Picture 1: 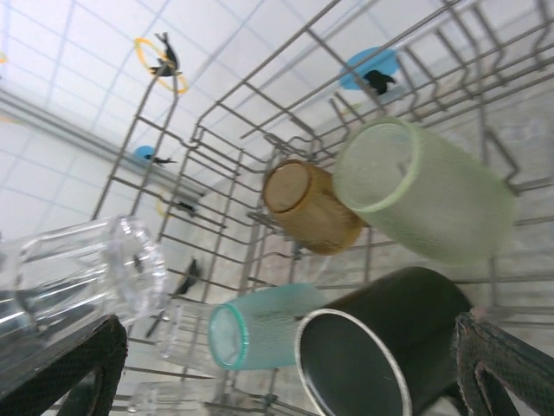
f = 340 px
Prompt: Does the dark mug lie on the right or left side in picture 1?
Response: right

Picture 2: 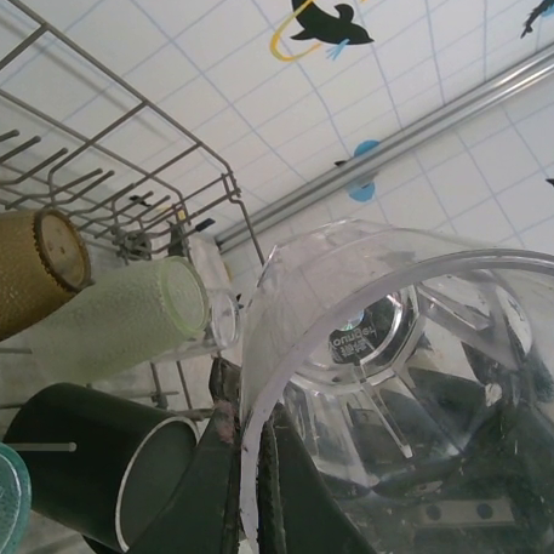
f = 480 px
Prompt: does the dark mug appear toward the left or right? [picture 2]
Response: left

